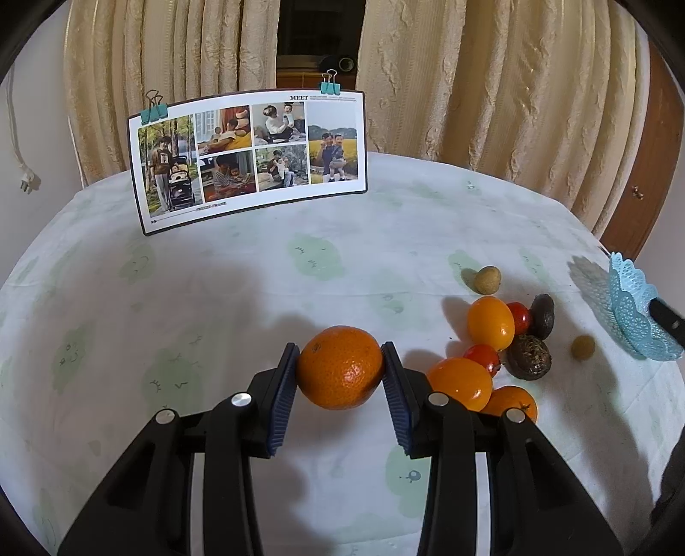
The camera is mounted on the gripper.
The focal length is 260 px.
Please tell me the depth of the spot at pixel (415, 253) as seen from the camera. I'd say 25.6 cm.
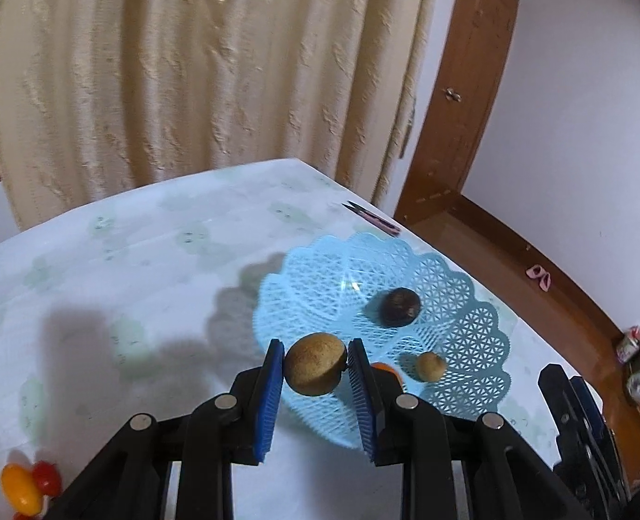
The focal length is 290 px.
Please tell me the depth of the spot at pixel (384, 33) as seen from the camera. I'd say 64.1 cm.
